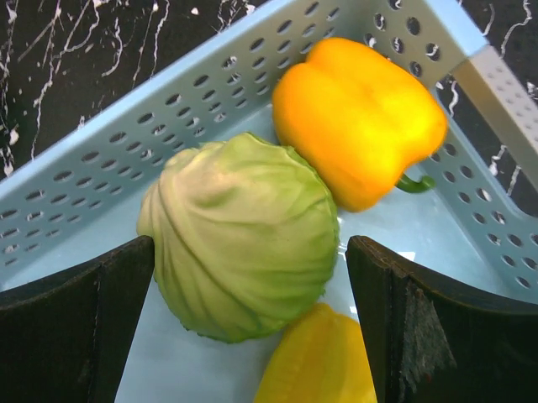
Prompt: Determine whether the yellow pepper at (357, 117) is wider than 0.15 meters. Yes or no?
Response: No.

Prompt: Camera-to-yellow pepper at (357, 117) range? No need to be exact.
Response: 0.15 meters.

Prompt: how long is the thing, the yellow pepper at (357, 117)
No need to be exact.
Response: 0.09 meters.

